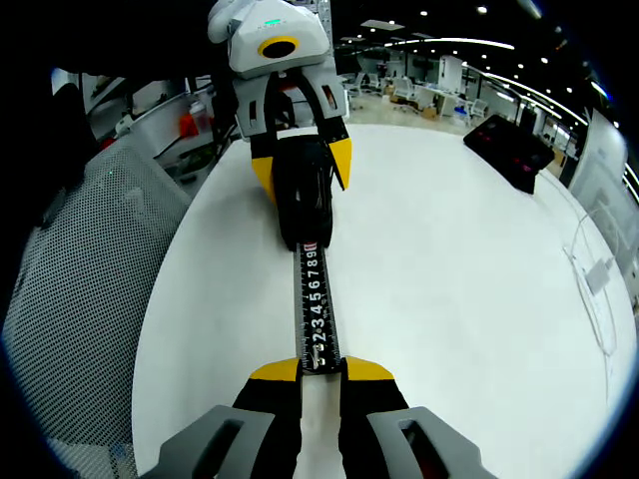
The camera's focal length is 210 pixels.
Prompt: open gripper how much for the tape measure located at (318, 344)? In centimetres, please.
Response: Something like 2.4 centimetres.

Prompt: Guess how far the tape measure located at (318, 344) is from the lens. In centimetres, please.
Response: The depth is 12.2 centimetres.

